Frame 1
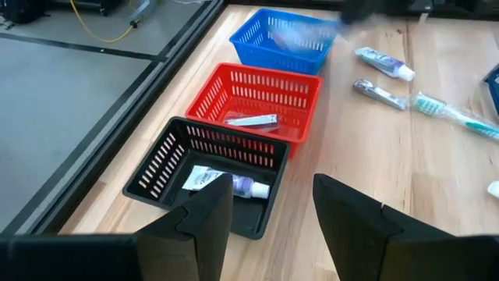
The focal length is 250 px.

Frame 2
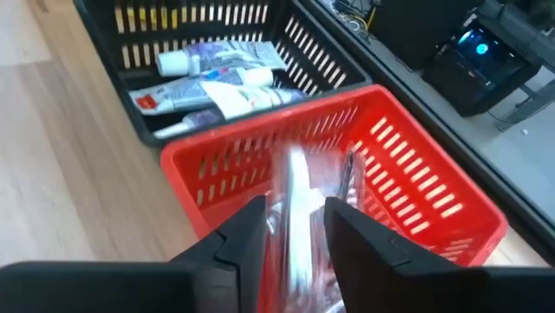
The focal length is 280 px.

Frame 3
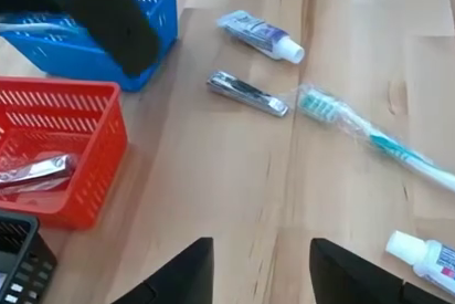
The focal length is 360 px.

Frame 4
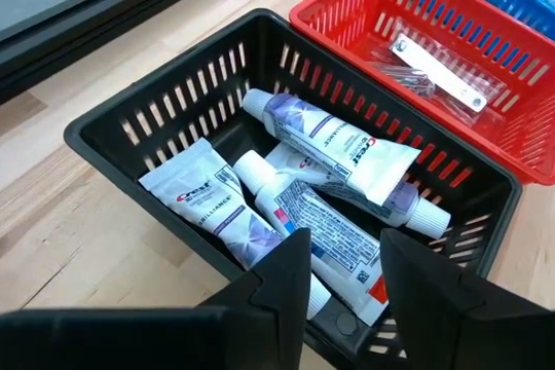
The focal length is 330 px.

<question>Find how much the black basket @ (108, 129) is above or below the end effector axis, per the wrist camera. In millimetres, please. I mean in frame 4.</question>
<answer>up by 33</answer>
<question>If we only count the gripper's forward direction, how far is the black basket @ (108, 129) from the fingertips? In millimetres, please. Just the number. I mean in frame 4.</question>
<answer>30</answer>
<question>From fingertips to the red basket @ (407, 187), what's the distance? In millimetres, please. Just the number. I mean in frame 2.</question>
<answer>112</answer>
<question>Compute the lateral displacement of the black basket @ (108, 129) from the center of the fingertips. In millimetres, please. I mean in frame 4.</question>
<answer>left by 90</answer>
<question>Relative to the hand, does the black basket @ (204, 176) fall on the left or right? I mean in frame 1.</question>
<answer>left</answer>
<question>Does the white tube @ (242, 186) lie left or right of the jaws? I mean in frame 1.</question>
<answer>left</answer>
